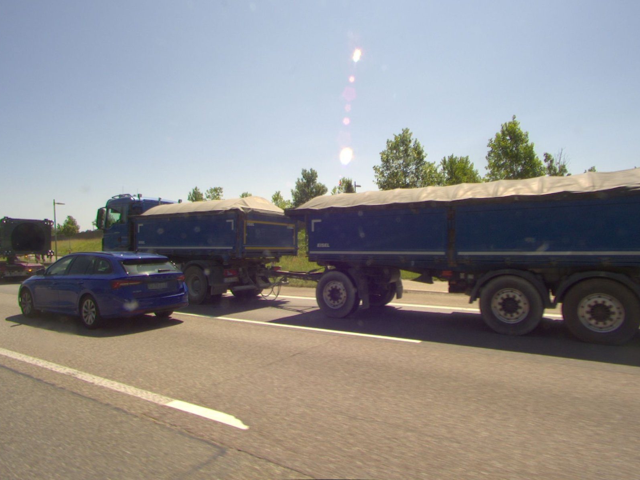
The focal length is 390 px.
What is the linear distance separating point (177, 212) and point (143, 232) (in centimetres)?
146

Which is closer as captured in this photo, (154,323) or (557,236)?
(557,236)

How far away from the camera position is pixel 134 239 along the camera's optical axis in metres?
13.0

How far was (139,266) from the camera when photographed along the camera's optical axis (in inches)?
297

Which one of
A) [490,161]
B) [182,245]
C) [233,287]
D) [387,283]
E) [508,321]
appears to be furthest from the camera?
[490,161]

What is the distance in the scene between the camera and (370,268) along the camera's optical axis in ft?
29.8

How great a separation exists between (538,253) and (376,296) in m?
4.76

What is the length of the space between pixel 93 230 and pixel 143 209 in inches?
3043

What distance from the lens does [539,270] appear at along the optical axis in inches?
272

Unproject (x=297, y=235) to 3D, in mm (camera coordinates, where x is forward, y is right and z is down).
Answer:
(12098, -704, -133)

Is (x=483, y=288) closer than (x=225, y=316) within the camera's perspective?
Yes

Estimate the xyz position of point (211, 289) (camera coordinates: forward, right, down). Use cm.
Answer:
(1086, -299, 131)

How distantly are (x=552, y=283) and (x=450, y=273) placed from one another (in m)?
1.75

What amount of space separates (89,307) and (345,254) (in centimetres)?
512

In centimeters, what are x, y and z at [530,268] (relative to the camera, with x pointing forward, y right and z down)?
(682, 370, 49)

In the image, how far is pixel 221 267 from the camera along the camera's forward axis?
1128 cm

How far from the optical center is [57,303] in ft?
27.2

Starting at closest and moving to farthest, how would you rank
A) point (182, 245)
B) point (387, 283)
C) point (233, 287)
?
point (387, 283) → point (182, 245) → point (233, 287)

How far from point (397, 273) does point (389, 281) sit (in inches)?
16.2

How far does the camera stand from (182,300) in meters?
7.86

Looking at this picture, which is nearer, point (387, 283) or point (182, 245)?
point (387, 283)

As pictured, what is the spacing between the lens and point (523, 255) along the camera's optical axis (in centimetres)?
655

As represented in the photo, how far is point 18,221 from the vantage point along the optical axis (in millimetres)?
19456
